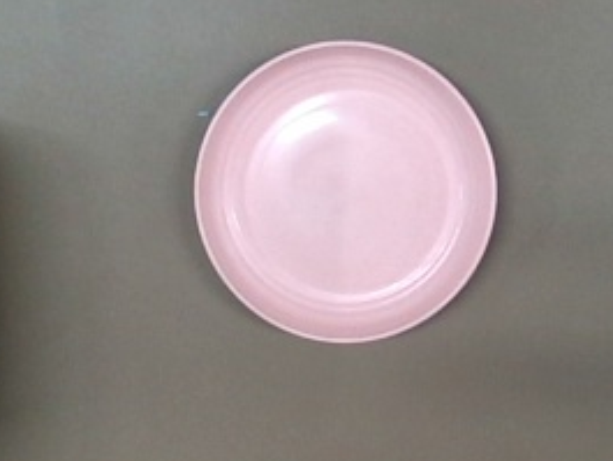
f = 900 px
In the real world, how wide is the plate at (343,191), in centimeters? 20.1 cm.
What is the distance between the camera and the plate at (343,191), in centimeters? 61.2 cm.
